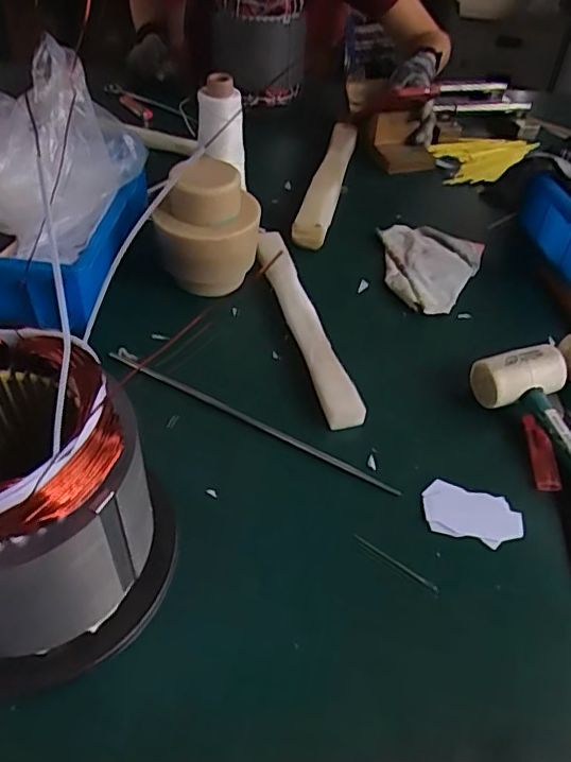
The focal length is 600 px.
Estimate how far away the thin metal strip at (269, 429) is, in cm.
54.2
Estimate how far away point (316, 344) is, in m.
0.618
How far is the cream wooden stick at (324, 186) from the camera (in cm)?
85.3
